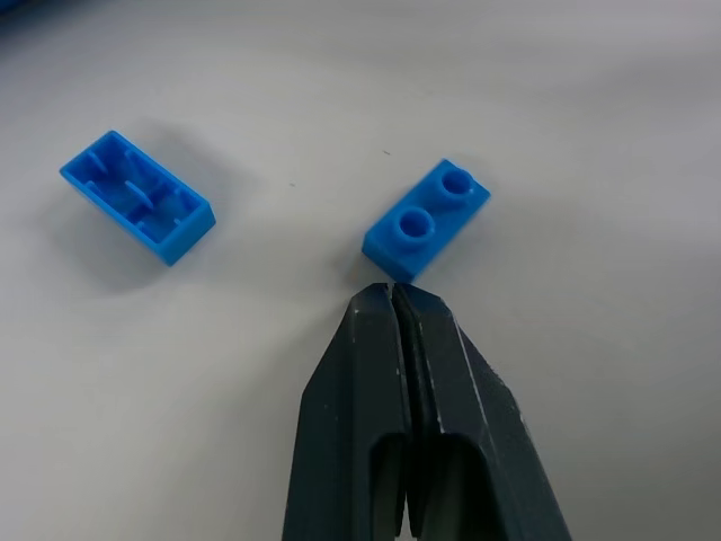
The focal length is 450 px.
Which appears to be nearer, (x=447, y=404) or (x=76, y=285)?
(x=447, y=404)

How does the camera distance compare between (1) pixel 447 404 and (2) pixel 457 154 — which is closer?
(1) pixel 447 404

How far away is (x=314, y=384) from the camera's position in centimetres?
6.6

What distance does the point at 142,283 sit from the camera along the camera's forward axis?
107mm

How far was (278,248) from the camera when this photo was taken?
111mm

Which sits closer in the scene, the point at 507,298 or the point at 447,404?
the point at 447,404

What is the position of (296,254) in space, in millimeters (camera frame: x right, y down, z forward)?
(-16, -4, 110)

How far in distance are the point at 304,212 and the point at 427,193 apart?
0.103ft

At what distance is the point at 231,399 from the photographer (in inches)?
3.70

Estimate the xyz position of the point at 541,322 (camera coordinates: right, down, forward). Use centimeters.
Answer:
(4.3, 1.2, 10.4)

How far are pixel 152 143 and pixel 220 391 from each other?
72mm

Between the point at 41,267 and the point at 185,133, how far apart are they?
0.05m

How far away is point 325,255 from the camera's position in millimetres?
110

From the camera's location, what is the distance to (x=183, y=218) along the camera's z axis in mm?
108

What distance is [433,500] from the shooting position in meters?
0.06

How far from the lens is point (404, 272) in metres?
0.10

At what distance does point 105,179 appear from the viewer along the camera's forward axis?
10.9 cm

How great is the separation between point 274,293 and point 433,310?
4.3 centimetres

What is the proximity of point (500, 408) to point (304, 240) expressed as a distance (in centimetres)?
6.6

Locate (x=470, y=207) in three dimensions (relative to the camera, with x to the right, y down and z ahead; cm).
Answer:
(2.7, -1.6, 10.8)

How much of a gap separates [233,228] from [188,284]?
0.02 metres
